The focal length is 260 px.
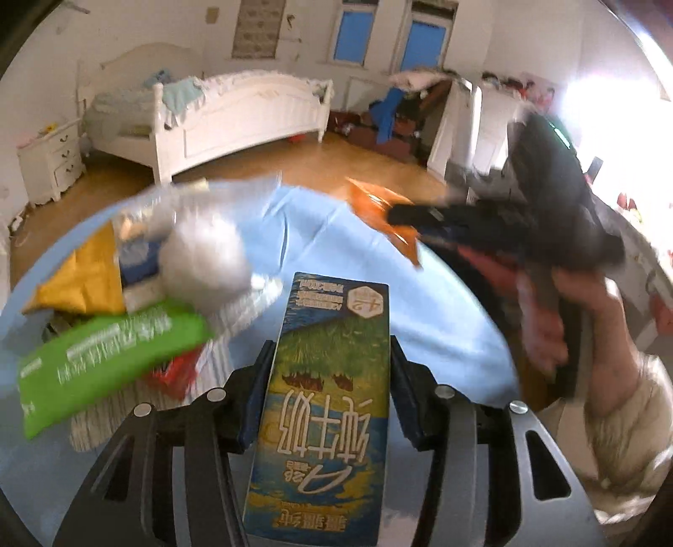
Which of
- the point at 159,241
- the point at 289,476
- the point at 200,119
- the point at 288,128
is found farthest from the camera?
the point at 288,128

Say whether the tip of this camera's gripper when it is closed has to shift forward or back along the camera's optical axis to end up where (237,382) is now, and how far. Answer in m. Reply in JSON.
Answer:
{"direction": "back", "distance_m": 0.046}

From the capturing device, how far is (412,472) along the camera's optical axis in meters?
0.133

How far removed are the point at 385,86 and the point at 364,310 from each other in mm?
3660

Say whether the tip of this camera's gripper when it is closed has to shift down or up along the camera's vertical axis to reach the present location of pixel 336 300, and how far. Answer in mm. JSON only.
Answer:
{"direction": "up", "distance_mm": 26}

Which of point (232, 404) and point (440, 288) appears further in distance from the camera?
point (440, 288)

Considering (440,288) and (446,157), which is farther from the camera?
(446,157)

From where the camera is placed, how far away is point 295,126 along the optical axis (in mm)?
2115

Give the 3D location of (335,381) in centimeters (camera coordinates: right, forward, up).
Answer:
(0.2, 9.5, -3.8)

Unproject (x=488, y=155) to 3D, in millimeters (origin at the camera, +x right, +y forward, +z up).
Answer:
(1343, 1719, 1074)

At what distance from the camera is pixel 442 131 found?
2187 mm

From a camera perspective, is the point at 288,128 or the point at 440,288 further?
the point at 288,128

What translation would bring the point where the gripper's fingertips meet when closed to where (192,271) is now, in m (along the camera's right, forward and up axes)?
(-0.083, 0.008, 0.041)

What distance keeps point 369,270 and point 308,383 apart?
184 mm

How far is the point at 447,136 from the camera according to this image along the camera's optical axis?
215.0 cm

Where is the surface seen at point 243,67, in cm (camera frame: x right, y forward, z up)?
(-132.6, 273.9, 322.3)

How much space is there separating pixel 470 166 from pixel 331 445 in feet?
2.773

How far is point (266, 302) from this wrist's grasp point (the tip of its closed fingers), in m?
0.106

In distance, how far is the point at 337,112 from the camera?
2933 millimetres

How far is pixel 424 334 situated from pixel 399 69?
11.999ft

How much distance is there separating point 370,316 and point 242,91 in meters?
1.852

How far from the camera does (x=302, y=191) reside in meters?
0.346

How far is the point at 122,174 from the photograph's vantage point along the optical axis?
1.475m

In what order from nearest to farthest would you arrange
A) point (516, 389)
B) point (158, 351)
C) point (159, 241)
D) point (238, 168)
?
point (158, 351) < point (159, 241) < point (516, 389) < point (238, 168)

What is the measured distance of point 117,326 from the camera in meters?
0.112

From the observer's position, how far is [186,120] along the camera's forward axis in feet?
3.549

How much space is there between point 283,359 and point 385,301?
56 millimetres
